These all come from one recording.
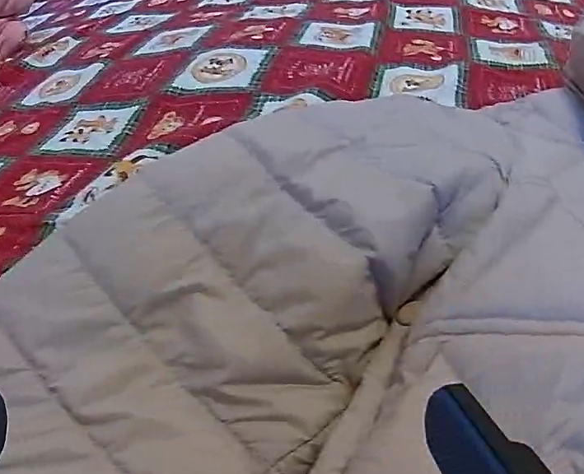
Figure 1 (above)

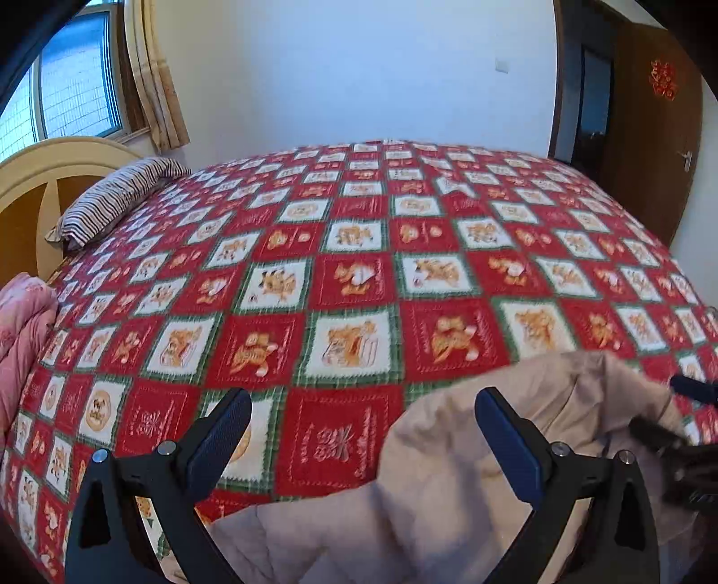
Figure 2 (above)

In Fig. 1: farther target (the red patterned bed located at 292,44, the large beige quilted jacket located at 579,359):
The red patterned bed
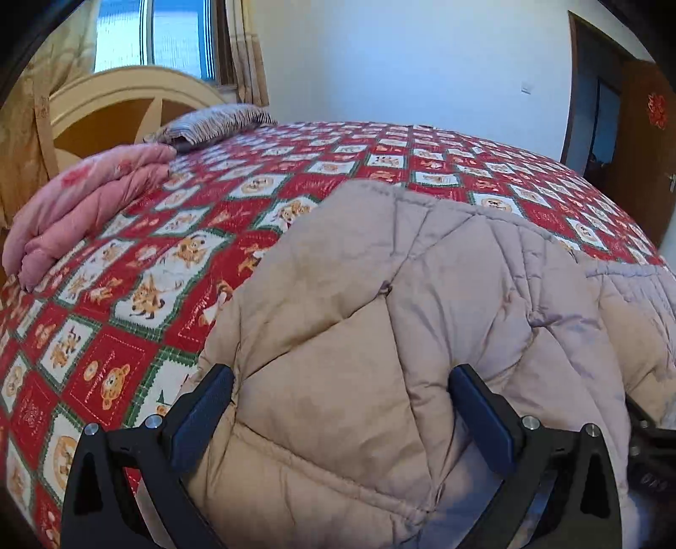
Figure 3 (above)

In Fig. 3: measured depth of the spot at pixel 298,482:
73 millimeters
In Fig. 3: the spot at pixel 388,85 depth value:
1294 millimeters
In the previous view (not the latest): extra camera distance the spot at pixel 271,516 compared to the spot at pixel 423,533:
20 millimeters
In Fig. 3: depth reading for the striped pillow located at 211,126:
856 millimeters
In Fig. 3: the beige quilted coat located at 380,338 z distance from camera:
109 millimeters
